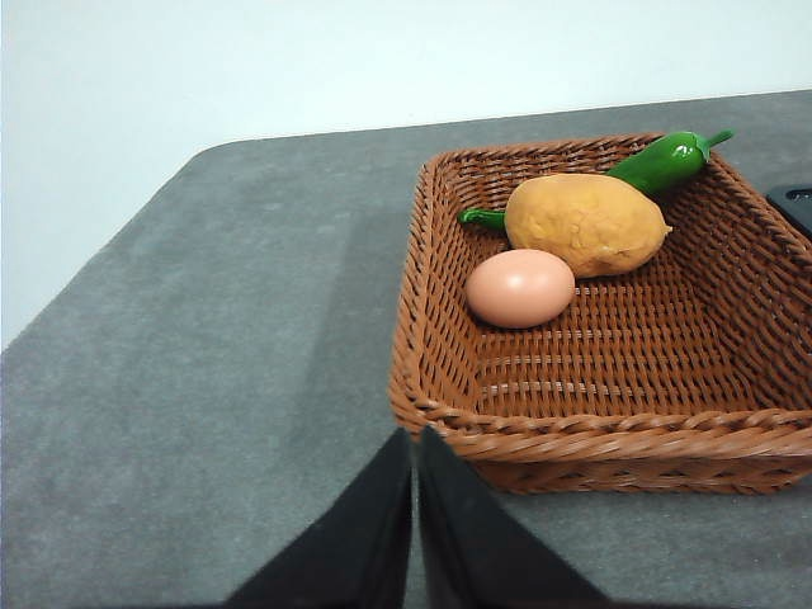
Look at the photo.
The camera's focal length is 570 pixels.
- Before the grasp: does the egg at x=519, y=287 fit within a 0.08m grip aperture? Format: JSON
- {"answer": true}
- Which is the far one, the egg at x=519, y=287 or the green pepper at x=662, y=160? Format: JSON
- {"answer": "green pepper"}
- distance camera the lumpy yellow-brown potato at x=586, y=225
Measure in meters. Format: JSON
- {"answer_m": 0.326}
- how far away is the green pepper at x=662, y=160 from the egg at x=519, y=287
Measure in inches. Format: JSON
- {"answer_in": 5.8}
